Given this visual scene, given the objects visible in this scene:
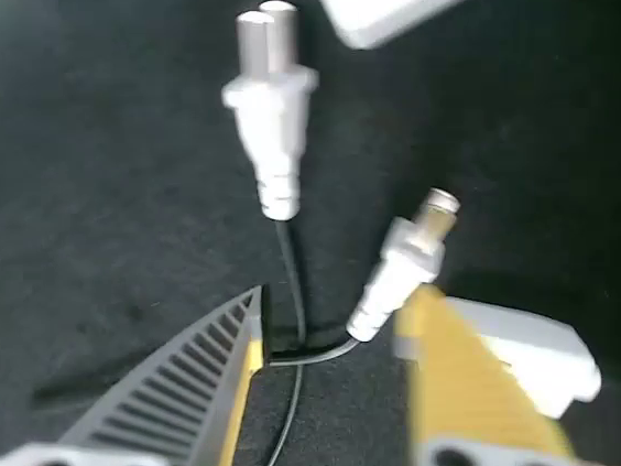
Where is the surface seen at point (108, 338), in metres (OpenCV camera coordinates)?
(-0.069, 0.036, 0.170)

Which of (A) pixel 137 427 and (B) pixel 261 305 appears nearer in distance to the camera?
(A) pixel 137 427

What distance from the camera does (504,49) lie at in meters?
0.128

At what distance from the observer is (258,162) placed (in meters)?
0.128

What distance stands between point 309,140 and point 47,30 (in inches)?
2.75

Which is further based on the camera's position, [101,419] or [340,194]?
[340,194]

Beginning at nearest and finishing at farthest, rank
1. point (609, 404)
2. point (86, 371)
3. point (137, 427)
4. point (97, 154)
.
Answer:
point (137, 427), point (97, 154), point (86, 371), point (609, 404)

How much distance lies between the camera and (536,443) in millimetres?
78

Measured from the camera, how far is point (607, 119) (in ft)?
0.459

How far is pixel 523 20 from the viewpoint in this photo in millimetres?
125

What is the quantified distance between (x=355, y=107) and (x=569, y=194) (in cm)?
7.1

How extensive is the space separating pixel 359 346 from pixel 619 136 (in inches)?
4.03

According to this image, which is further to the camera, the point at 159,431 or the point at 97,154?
the point at 97,154

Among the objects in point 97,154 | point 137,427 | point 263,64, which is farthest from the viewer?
point 97,154

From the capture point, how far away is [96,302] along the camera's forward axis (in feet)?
0.529

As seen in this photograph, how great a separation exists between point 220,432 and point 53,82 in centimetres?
9.5

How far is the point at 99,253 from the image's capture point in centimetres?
15.2

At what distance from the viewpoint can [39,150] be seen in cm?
13.4

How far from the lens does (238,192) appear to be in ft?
0.473

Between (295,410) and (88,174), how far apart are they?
115 millimetres

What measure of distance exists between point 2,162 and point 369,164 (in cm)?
10.1

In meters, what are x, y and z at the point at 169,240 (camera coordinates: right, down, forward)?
(-0.043, 0.002, 0.151)

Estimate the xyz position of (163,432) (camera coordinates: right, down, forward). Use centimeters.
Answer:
(-2.4, 3.3, 8.2)
